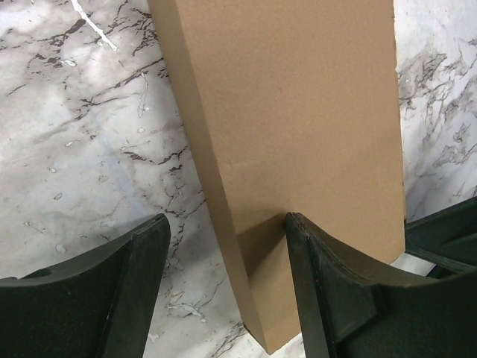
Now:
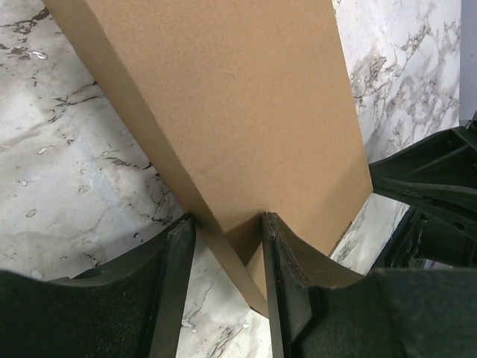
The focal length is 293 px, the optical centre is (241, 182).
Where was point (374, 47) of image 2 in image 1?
[430, 43]
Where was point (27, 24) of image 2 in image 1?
[61, 37]
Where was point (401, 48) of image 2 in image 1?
[469, 42]
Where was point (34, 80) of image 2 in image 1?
[65, 84]
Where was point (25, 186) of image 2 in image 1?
[54, 173]
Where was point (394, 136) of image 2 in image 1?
[455, 143]
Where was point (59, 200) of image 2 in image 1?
[81, 187]
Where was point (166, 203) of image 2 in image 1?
[180, 197]
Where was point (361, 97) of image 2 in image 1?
[409, 98]
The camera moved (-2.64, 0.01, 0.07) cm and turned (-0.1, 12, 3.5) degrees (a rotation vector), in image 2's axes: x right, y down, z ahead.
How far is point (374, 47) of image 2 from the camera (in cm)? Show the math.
Match in image 1: (430, 43)
Lens distortion: small
With the camera's turn undone = (430, 43) rotated by (0.1, -12, -3.5) degrees = (345, 48)
Parallax in x = 345 - 374 = -29 px
Pixels from centre = 345 - 241 = 104 px
Depth = (focal length * move right - pixels from centre * move ahead) / parallax = (293 * (-2.64) - 104 * 0.07) / (-29) = (-773.52 - 7.28) / (-29) = -780.8 / (-29) = 26.9 cm
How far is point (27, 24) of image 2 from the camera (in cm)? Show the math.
Match in image 1: (61, 37)
Lens distortion: small
With the camera's turn undone = (61, 37) rotated by (0.1, -12, -3.5) degrees = (-49, 26)
Parallax in x = -49 - 27 = -76 px
Pixels from centre = -49 - 241 = -290 px
Depth = (focal length * move right - pixels from centre * move ahead) / parallax = (293 * (-2.64) - (-290) * 0.07) / (-76) = (-773.52 - (-20.3)) / (-76) = -753.22 / (-76) = 9.9 cm
